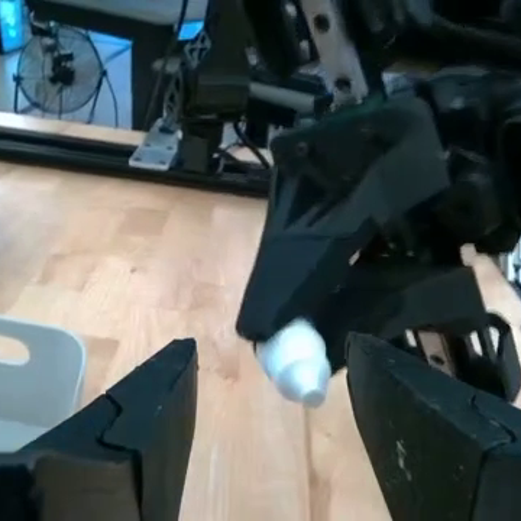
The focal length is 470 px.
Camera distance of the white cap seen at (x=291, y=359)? 4.9 inches
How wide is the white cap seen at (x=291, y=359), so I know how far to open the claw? 0.7 inches
